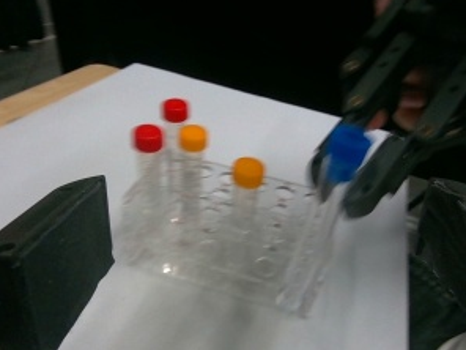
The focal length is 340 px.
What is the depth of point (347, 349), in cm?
25.3
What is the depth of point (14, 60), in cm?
213.0
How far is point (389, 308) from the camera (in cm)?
28.4
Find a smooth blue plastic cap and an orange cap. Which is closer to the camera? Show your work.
Smooth blue plastic cap: pixel (348, 144), depth ~ 12.9 cm
Orange cap: pixel (249, 167), depth ~ 21.5 cm
Depths: 12.9 < 21.5
Closer: smooth blue plastic cap
